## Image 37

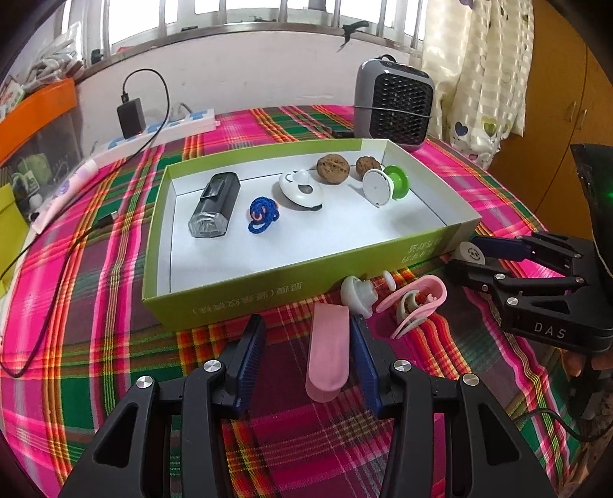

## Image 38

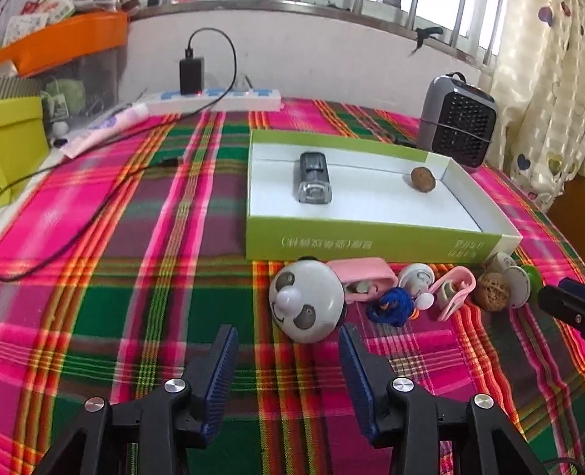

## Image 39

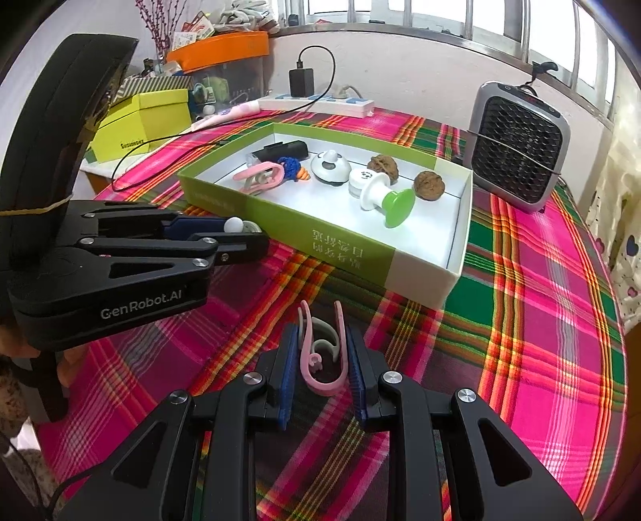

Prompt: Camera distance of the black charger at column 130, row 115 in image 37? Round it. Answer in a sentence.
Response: The black charger at column 130, row 115 in image 37 is at a depth of 10 in.

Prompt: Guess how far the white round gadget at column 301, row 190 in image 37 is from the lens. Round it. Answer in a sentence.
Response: The white round gadget at column 301, row 190 in image 37 appears at a camera distance of 7 in.

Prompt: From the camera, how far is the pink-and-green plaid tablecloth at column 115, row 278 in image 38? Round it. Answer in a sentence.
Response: Along the camera's viewing axis, the pink-and-green plaid tablecloth at column 115, row 278 in image 38 is 6 in out.

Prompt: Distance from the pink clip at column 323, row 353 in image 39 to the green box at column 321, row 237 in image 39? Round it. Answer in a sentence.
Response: The Euclidean distance from the green box at column 321, row 237 in image 39 to the pink clip at column 323, row 353 in image 39 measures 3 in.

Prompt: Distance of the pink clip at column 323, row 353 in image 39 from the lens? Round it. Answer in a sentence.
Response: The estimated depth of the pink clip at column 323, row 353 in image 39 from the camera is 5 in.

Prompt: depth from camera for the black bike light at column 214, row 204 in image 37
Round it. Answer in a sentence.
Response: The depth of the black bike light at column 214, row 204 in image 37 is 6 in.

